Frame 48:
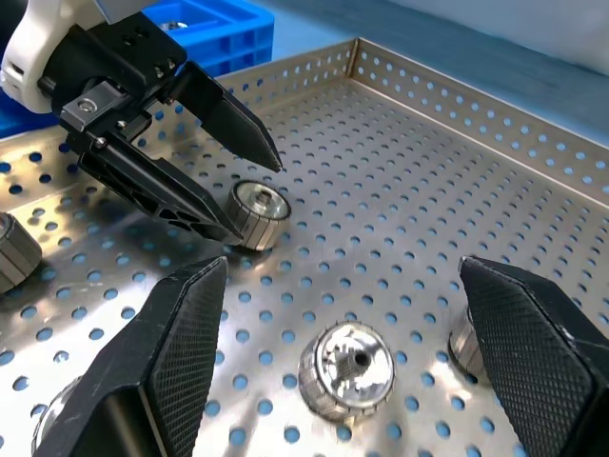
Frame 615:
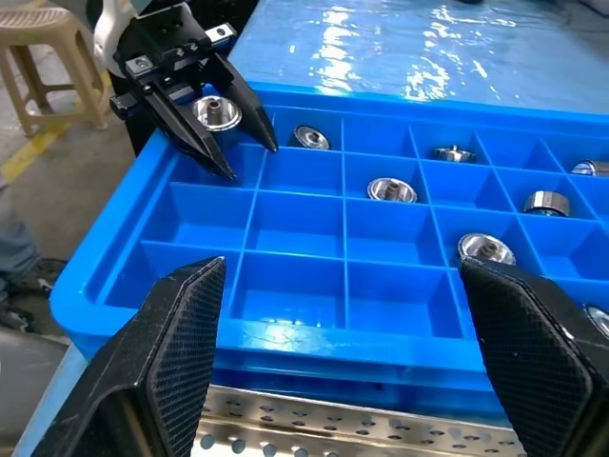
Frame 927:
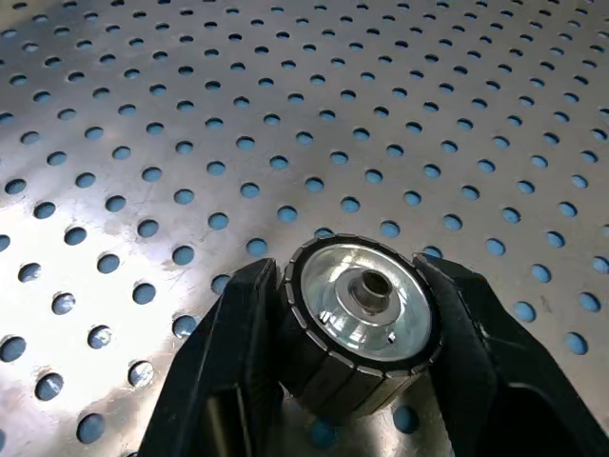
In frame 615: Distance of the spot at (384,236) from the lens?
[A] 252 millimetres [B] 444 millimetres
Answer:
[A]
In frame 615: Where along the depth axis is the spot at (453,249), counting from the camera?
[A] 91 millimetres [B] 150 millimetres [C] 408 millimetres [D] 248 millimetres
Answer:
[D]
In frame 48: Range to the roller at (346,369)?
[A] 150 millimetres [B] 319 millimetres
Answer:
[A]
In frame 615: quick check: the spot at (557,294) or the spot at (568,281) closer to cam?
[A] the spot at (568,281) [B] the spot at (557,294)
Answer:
[B]
